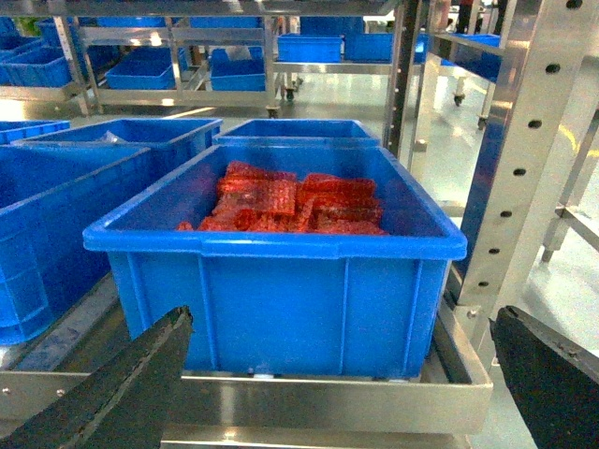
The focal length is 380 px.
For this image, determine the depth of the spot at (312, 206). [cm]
62.9 cm
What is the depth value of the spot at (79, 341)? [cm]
44.0 cm
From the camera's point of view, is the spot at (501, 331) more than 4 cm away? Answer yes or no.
yes
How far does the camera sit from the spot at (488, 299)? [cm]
45.4 cm
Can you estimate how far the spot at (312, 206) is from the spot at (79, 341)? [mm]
377 mm
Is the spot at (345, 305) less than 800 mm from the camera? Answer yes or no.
yes
